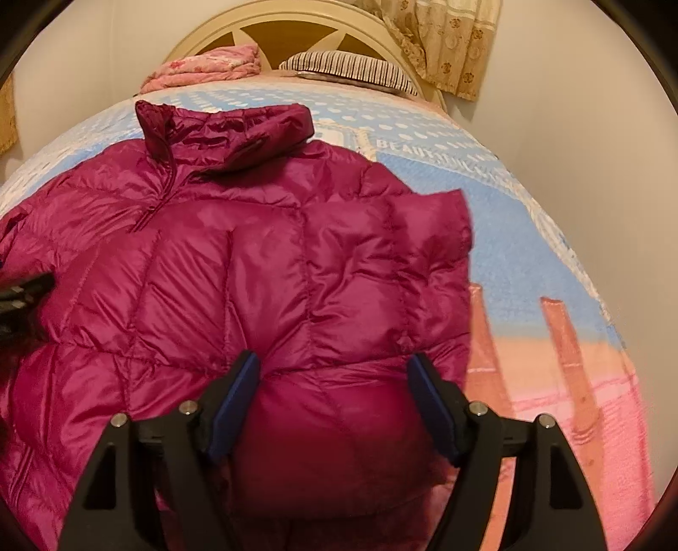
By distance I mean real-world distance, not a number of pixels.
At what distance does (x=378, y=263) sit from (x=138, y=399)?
0.133 meters

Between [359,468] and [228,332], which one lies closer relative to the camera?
[359,468]

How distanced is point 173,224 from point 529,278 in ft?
0.985

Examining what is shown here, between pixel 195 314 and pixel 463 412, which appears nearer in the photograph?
pixel 463 412

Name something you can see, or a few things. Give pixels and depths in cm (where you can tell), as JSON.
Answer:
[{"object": "bed", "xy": [521, 237], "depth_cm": 24.8}, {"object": "headboard", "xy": [296, 38]}]

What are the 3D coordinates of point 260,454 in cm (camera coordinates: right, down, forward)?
(-2.8, 6.6, 8.6)

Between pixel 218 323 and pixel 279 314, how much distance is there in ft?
0.095

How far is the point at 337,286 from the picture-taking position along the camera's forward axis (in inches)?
4.93

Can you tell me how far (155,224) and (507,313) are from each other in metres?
0.260

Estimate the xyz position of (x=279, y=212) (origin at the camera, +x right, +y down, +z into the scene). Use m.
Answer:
(-0.032, -0.048, 0.155)

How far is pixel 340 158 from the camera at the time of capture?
0.211 m

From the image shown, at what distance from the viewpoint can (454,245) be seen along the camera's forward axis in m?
0.136

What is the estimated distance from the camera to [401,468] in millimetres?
88

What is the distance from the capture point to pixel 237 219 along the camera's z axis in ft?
0.481

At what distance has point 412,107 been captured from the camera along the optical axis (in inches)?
28.15

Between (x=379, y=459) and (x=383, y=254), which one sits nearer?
(x=379, y=459)

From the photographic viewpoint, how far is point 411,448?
0.094 m

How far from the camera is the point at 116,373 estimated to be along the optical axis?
0.275 feet
